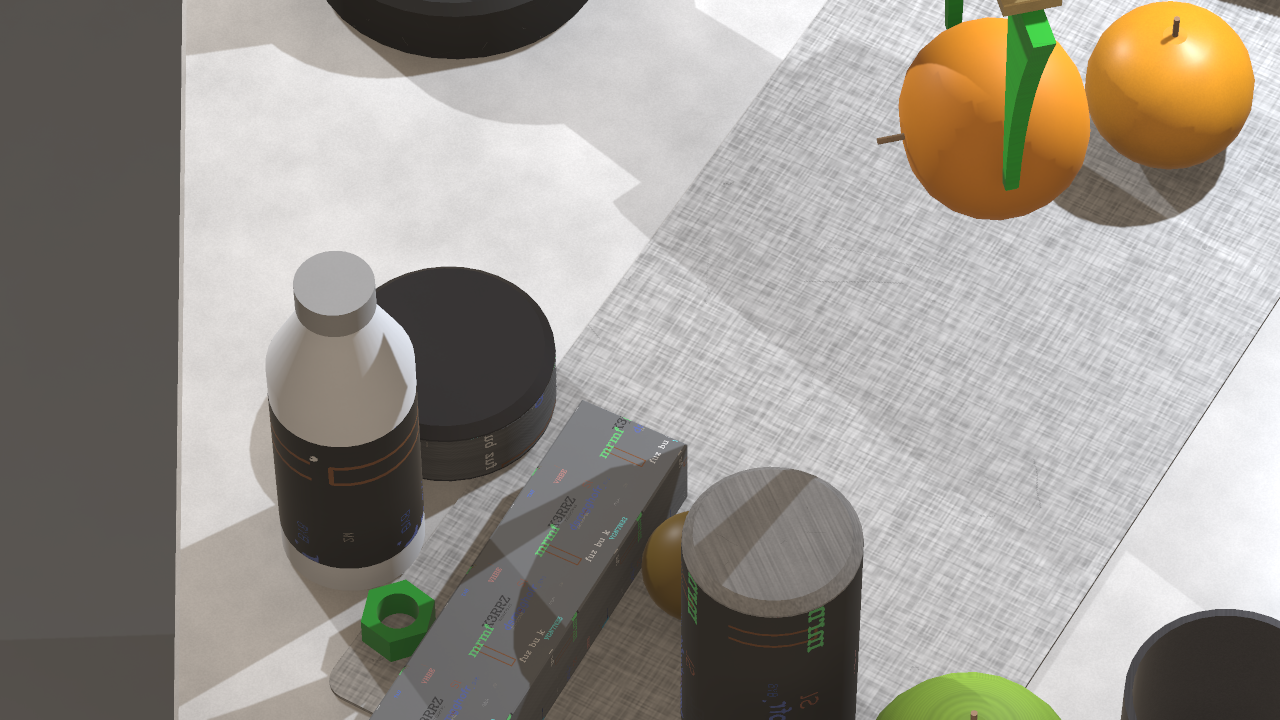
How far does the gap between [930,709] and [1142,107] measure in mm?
319

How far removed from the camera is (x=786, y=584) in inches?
80.11

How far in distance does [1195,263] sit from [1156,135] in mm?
55

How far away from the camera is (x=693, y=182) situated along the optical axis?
90.60 inches

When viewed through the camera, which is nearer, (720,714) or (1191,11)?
(720,714)

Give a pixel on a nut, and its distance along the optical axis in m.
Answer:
(389, 605), 2.169 m

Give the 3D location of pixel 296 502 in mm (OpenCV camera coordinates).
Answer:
(-130, 54, 2147)

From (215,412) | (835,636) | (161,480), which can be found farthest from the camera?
(161,480)

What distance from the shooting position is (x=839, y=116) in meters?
2.32

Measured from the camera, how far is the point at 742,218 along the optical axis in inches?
90.16

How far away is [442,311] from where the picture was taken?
2.22 meters

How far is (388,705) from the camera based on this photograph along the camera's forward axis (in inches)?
82.96

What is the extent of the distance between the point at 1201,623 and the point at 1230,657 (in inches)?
1.05

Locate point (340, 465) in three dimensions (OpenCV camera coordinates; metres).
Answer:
(-0.112, 0.039, 2.115)

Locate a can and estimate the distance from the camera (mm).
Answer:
(770, 599), 2031 mm

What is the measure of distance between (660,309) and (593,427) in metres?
0.10

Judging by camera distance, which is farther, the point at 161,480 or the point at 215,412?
the point at 161,480

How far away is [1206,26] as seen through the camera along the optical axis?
227.0 centimetres

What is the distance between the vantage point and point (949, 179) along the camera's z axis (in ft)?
6.81
